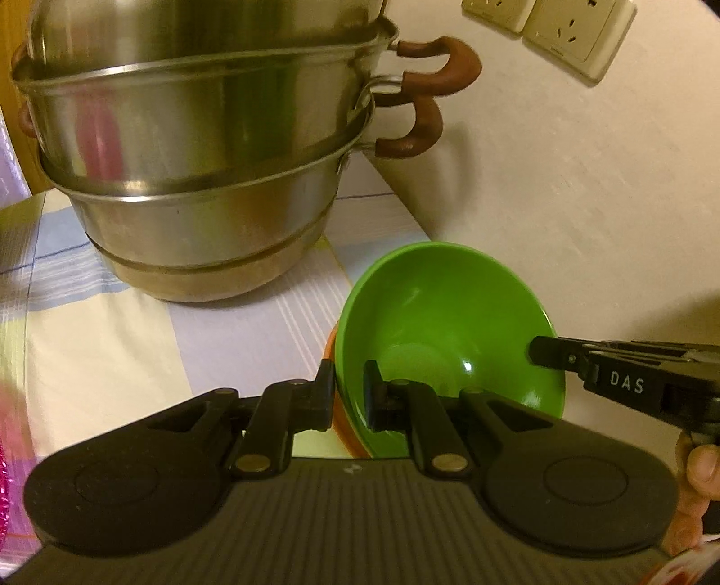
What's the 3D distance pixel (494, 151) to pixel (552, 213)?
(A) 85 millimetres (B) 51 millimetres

A

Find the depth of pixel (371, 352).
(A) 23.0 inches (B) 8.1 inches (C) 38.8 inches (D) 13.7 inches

B

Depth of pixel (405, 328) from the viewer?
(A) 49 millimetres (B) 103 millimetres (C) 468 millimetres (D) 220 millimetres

D

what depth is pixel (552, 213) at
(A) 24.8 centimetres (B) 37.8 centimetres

A

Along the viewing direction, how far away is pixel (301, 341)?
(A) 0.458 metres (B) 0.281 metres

B

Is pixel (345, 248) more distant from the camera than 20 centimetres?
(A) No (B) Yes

B

